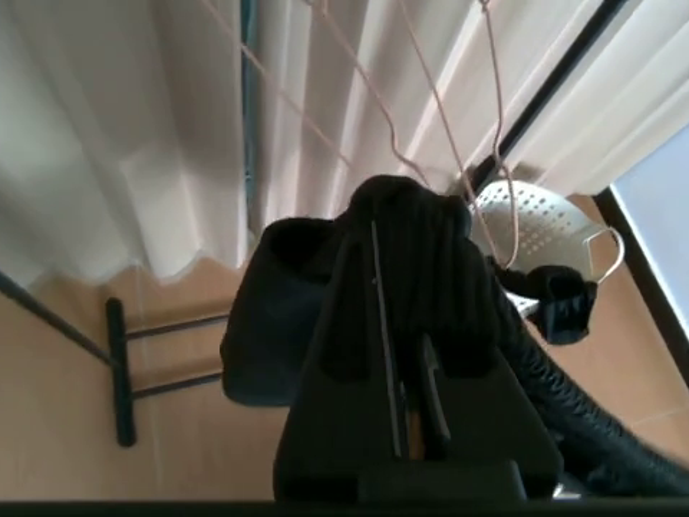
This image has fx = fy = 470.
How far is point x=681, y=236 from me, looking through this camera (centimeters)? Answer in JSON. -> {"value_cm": 148.4}
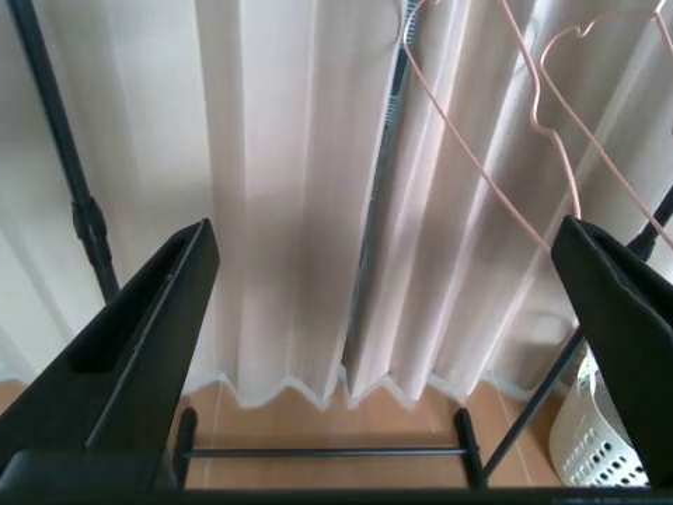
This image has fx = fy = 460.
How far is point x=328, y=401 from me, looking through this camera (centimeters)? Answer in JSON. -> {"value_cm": 131.2}
